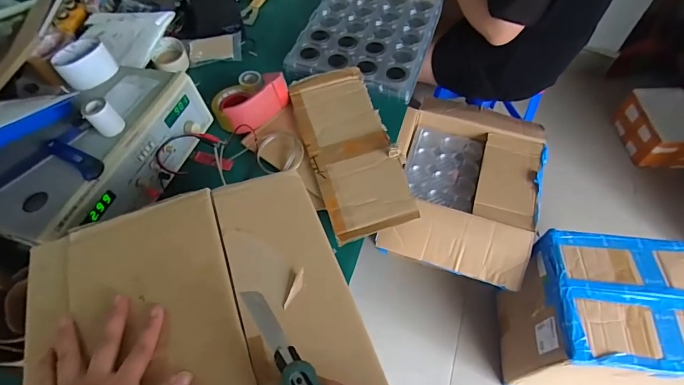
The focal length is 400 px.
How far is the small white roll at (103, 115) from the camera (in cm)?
63.1
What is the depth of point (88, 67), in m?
0.71
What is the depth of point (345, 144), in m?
0.79
